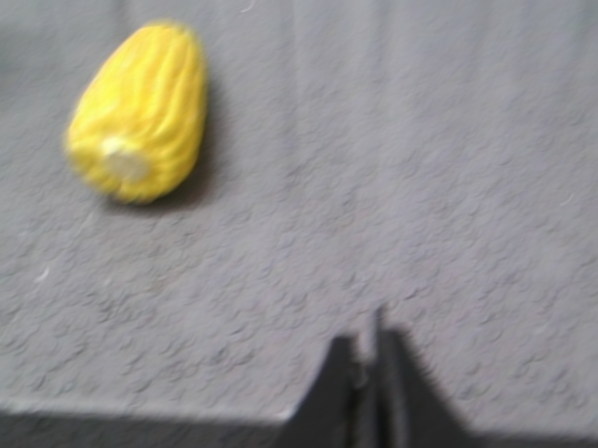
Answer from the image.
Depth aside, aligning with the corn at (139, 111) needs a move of 3.6 inches left and 0.8 inches up.
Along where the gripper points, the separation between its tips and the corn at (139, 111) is 5.9 inches.
